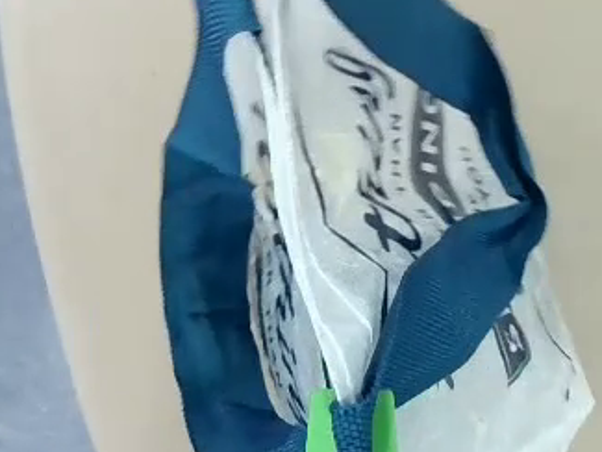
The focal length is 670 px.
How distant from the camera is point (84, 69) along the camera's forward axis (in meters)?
0.484

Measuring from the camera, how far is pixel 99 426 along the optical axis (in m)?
0.490

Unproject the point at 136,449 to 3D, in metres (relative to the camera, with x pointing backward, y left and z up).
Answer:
(-0.486, 0.128, -0.170)

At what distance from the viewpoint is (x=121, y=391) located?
0.486 metres

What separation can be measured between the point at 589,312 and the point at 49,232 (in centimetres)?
40.4

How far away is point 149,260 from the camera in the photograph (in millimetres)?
480

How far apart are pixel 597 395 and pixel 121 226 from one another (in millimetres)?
370

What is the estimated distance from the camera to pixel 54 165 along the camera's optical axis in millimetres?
488

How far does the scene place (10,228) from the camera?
5.088 feet

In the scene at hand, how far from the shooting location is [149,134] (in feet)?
1.572

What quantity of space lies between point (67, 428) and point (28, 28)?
1293 millimetres

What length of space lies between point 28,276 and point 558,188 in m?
1.394

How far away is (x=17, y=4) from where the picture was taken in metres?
0.491

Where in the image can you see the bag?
(415, 238)

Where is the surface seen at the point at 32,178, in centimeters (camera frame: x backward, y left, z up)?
(-49.1, 20.8, 3.6)
